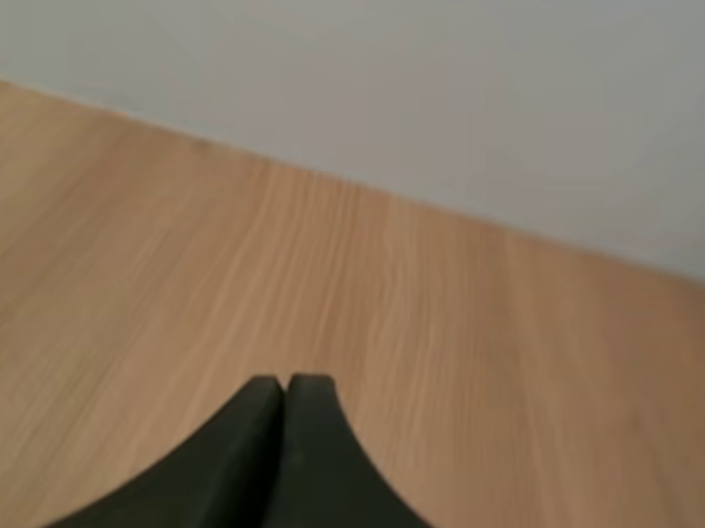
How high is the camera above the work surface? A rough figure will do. Approx. 9 in.
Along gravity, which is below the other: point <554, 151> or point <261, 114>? Point <261, 114>.
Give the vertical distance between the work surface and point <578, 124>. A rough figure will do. Approx. 3 in.
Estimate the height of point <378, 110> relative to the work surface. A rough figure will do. Approx. 2 in.
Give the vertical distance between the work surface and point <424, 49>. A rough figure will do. Approx. 4 in.
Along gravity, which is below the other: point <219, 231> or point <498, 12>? Point <219, 231>.
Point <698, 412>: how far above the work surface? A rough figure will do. Approx. 0 in.
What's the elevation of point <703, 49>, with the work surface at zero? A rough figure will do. Approx. 6 in.
